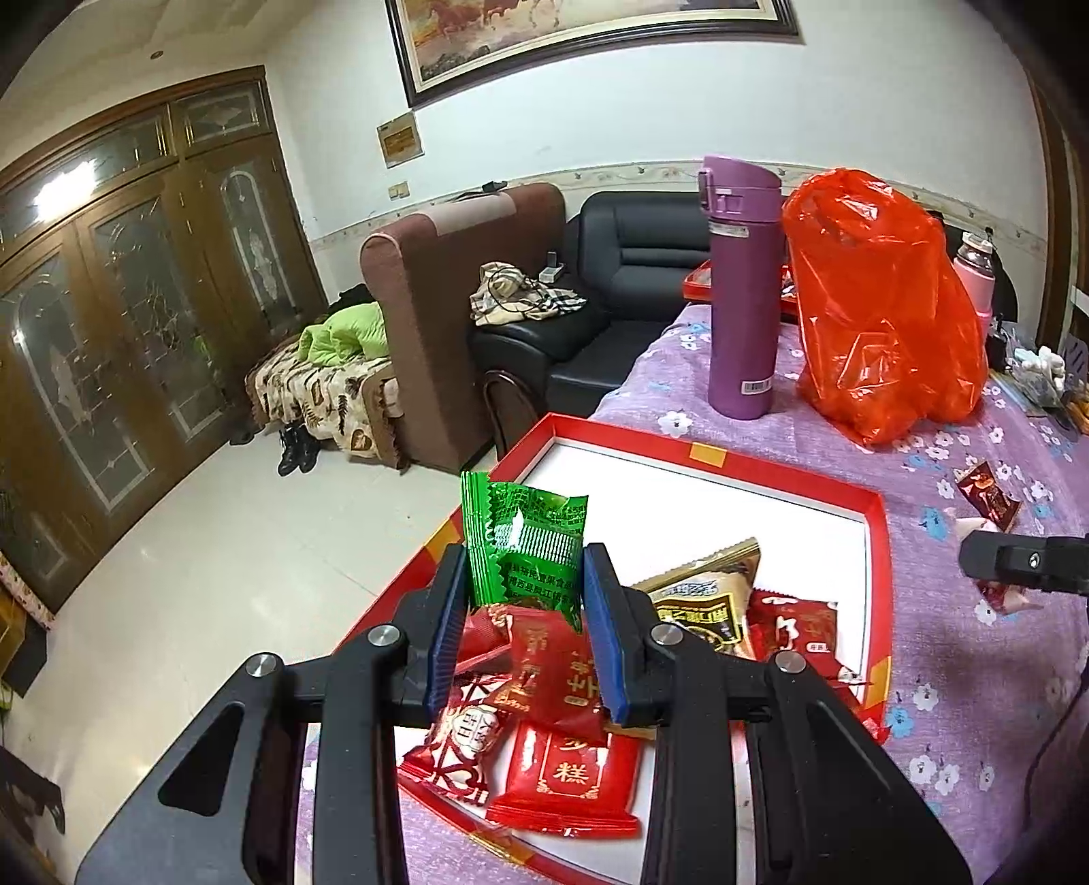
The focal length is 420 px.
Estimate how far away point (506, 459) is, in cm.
29.3
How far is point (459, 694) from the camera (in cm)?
16.7
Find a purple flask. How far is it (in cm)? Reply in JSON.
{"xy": [739, 195], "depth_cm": 23.3}
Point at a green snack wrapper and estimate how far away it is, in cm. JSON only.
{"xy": [523, 536], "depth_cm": 11.3}
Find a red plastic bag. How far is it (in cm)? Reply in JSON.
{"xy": [849, 259], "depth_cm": 25.9}
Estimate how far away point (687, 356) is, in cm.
42.3
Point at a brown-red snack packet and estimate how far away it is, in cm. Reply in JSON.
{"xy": [448, 760], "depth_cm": 14.0}
